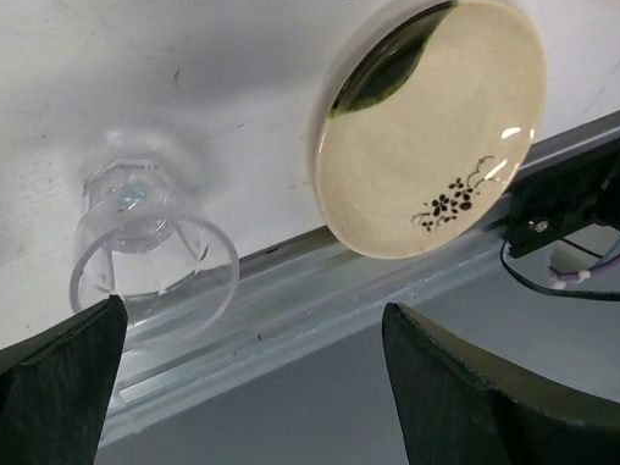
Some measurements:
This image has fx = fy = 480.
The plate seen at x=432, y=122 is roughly 15.1 centimetres across.
